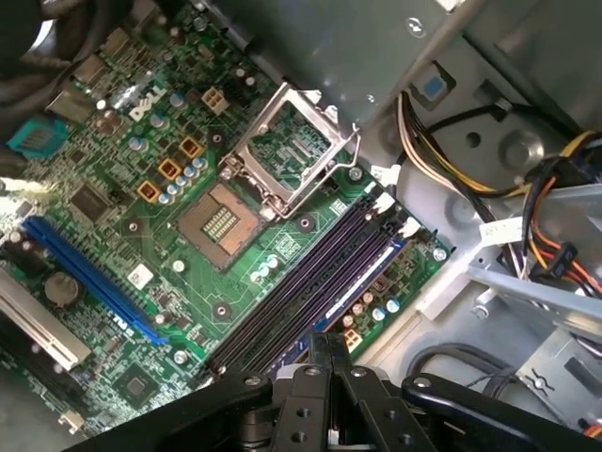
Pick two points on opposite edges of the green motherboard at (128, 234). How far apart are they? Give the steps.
True size ≈ 24.2 cm
Opposite edges: (10, 368), (268, 79)
Size in pixels = sqrt((268 - 10)^2 + (368 - 79)^2) = 387 px
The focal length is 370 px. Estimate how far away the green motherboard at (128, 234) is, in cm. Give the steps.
Distance = focal length * true size / size in pixels = 370 * 24.2 / 387 = 23.1 cm
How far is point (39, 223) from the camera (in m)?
0.220
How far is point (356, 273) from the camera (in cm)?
22.4
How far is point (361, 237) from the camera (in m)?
0.225
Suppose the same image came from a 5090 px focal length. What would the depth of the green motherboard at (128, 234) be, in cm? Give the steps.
Distance = focal length * true size / size in pixels = 5090 * 24.2 / 387 = 318.3 cm
